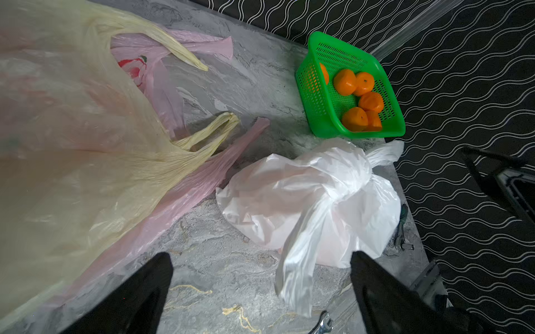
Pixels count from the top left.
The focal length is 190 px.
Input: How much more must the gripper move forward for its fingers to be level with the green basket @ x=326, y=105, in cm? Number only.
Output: 35.1
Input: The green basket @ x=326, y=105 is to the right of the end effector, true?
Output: Yep
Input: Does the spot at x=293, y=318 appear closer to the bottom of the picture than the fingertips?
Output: Yep
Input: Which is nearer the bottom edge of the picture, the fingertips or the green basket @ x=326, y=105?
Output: The fingertips
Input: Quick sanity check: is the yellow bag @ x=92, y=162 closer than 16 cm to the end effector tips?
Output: Nope
